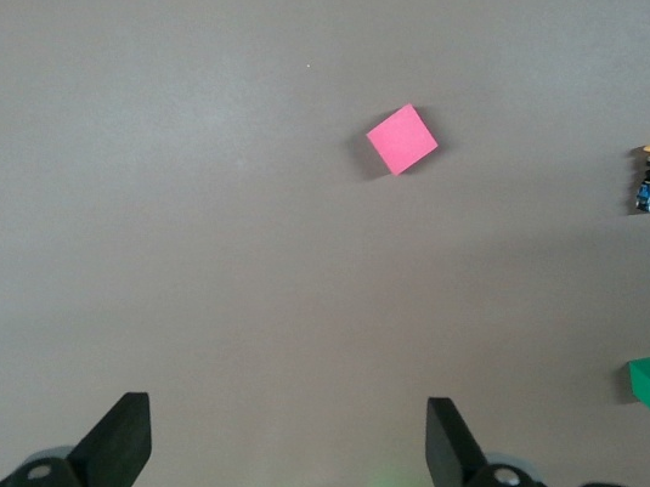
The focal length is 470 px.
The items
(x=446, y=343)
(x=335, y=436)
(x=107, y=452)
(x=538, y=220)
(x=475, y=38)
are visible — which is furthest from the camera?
(x=335, y=436)

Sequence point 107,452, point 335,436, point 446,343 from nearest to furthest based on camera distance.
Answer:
point 107,452, point 446,343, point 335,436

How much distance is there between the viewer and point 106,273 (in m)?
0.667

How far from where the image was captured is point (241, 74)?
0.594 meters

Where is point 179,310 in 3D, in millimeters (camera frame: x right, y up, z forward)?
(-209, -96, 670)

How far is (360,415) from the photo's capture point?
0.681m

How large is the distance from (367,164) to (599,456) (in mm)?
526

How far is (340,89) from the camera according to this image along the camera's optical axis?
1.931 ft

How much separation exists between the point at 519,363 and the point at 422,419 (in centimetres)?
15.7

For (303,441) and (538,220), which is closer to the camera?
(538,220)

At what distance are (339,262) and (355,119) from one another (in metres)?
0.188

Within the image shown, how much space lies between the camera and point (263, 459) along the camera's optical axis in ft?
2.333

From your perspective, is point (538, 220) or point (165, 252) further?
point (165, 252)

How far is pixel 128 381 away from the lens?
702mm

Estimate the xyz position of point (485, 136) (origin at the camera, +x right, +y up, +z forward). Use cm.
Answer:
(19.9, 13.3, 58.6)

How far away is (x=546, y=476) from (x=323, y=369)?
14.08 inches

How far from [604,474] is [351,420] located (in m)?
0.366

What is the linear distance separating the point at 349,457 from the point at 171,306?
1.127 ft

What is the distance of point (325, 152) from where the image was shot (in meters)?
0.607

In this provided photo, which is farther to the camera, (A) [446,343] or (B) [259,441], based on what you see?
(B) [259,441]

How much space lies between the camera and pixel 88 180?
0.640 m

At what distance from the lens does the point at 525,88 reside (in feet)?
1.871

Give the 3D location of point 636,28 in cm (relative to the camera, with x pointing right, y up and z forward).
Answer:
(36.0, 24.9, 54.7)
